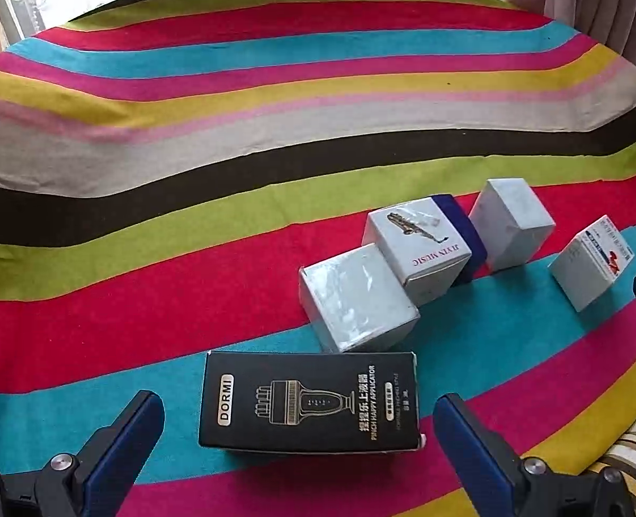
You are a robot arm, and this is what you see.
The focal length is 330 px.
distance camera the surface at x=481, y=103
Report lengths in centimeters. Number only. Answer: 32.6
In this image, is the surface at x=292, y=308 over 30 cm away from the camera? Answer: no
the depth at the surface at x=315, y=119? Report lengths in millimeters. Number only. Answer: 280
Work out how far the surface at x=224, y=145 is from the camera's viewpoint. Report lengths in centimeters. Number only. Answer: 25.7
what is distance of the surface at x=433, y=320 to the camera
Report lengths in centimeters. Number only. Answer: 17.0
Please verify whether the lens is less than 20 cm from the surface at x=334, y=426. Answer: yes
